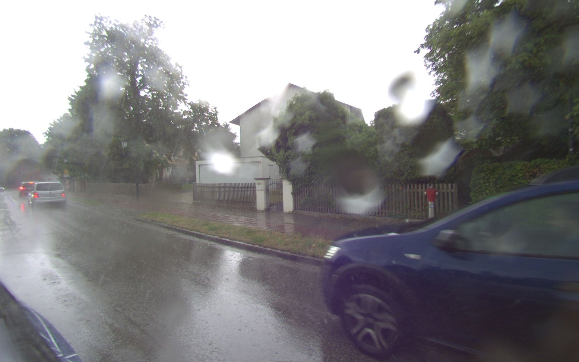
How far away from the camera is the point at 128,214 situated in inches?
568

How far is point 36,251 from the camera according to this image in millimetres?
6779

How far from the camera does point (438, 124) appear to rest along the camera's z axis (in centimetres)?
786

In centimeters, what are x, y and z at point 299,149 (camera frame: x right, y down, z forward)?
(56, -112, 1121)

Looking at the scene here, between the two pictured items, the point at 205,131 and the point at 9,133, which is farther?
the point at 9,133

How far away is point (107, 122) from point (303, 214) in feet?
69.7

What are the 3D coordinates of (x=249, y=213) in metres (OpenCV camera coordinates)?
(-1.55, 1.41, 13.03)

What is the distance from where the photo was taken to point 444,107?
26.2 ft

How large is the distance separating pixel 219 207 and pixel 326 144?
21.3ft

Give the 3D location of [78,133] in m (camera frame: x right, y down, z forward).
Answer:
(-21.42, -4.64, 31.16)

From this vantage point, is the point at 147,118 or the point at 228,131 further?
the point at 228,131

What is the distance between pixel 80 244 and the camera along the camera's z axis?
754cm

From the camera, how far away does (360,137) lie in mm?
10442

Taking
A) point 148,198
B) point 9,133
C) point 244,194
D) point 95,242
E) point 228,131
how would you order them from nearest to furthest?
point 95,242 → point 244,194 → point 148,198 → point 228,131 → point 9,133

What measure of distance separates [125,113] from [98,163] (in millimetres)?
6062

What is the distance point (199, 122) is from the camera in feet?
88.1

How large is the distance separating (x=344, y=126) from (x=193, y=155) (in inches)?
770

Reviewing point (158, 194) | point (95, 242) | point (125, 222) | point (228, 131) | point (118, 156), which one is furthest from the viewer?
point (228, 131)

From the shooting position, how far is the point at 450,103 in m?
8.16

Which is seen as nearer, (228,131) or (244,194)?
(244,194)

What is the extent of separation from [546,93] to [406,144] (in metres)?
4.02

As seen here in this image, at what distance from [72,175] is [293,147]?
4278cm

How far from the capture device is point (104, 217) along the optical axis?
13.9 metres
